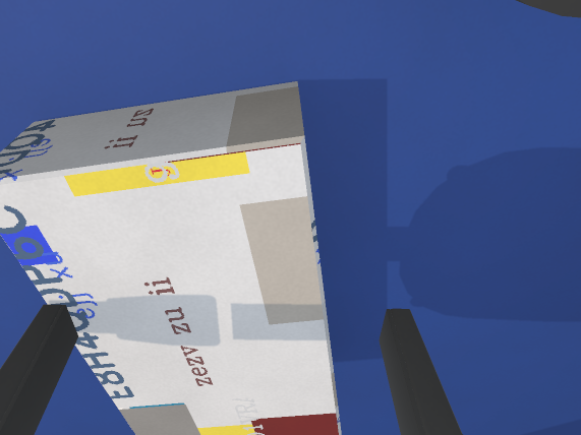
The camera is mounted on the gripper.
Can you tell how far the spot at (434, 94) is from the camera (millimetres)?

94 millimetres

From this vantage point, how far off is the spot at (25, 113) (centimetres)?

9.3 centimetres

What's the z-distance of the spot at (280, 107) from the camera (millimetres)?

80 millimetres

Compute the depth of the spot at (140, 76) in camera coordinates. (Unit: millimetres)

89 millimetres

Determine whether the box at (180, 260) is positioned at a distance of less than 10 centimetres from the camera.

yes

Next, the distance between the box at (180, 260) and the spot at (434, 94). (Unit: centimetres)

6.5 centimetres

